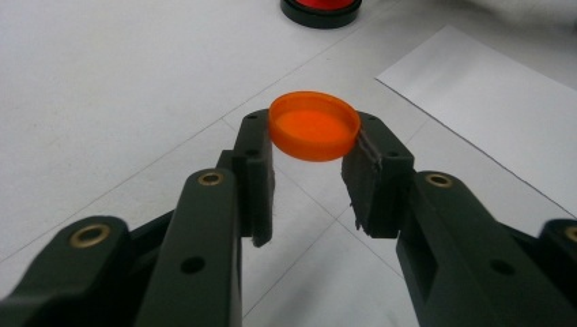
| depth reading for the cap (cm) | 10.8 |
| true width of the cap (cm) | 3.2 |
